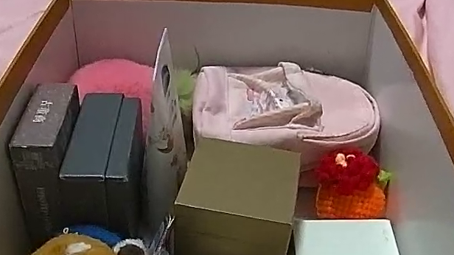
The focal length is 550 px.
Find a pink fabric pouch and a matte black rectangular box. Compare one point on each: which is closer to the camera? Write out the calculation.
Pink fabric pouch: pixel (285, 107), depth ~ 32.2 cm
Matte black rectangular box: pixel (43, 130), depth ~ 27.4 cm
Depths: 27.4 < 32.2
Answer: matte black rectangular box
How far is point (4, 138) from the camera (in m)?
0.27
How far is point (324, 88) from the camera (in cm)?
35.6
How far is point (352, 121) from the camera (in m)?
0.33
